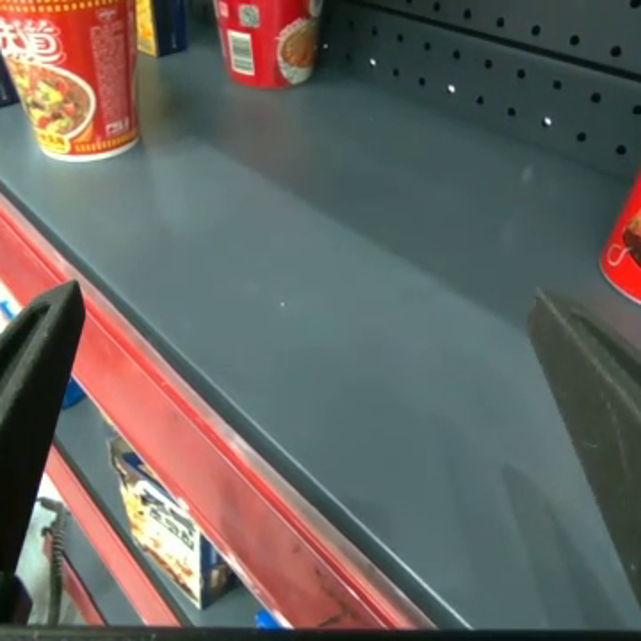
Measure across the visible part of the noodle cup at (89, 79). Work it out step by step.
Real span ≈ 7.1 cm
Opposite edges: (13, 81), (136, 78)
Apparent span = sqrt((136 - 13)^2 + (81 - 78)^2) = 123 px
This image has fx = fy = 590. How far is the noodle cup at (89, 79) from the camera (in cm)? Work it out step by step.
Distance = focal length * real span / apparent span = 590 * 7.1 / 123 = 34.1 cm
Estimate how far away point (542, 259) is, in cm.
30.9
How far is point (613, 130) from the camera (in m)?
0.361
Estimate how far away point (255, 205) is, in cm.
34.5
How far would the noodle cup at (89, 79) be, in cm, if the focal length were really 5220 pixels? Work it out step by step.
Distance = focal length * real span / apparent span = 5220 * 7.1 / 123 = 301.3 cm
